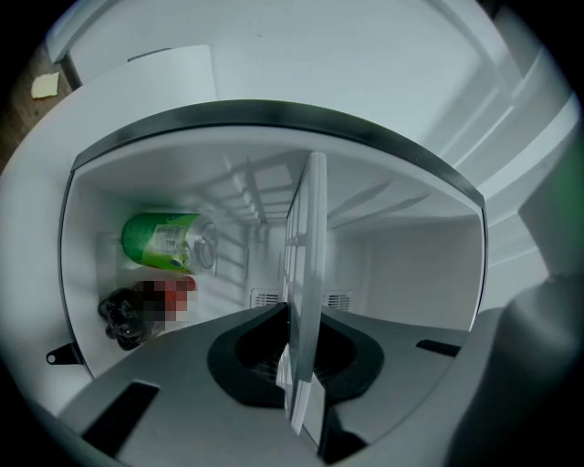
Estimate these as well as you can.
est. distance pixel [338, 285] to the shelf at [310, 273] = 22.3 centimeters
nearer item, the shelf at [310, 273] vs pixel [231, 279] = the shelf at [310, 273]
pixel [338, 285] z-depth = 25.9 centimeters
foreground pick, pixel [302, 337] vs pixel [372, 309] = pixel [302, 337]
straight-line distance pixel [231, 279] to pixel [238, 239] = 7.8 centimeters
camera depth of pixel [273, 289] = 25.0 centimeters
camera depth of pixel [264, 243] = 24.2 centimeters
